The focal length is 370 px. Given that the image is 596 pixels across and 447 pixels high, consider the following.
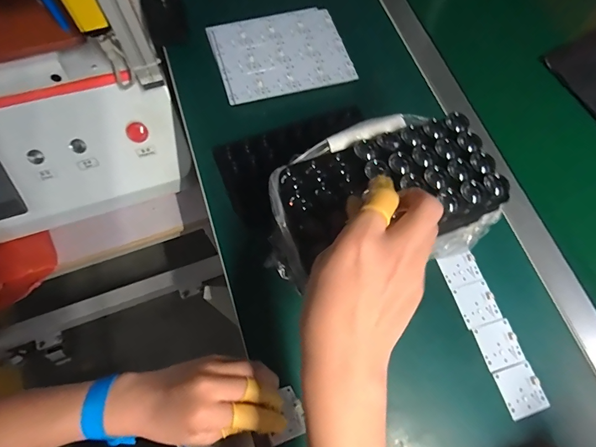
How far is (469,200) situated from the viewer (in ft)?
1.028

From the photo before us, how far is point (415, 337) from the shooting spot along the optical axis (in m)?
0.401

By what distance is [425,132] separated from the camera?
341 mm

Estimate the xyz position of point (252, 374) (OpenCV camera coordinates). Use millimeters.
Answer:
(-40, 133, 321)

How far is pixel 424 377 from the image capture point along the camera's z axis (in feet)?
1.260

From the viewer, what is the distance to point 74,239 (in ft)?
2.243

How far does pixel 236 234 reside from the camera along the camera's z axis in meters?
0.429

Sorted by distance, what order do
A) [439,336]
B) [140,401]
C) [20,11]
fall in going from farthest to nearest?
[20,11] > [439,336] > [140,401]

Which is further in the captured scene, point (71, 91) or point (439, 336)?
point (71, 91)

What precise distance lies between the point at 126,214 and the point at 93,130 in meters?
0.179

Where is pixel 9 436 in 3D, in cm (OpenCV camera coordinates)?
(-24.1, 17.9, 31.2)

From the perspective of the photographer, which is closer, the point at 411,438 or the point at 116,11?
the point at 411,438

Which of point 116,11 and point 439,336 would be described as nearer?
point 439,336

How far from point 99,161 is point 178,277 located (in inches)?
19.64

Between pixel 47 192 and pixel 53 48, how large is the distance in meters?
0.206

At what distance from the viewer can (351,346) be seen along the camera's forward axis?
0.713ft

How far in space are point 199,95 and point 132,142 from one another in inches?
5.51

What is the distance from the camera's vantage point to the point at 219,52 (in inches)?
20.89

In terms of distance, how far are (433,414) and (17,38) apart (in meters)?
0.757

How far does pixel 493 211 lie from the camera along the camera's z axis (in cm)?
33.9

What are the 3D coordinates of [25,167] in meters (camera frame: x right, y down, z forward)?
(-0.398, -0.081, 0.556)

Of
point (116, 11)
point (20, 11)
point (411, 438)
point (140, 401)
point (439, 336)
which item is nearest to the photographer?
point (140, 401)
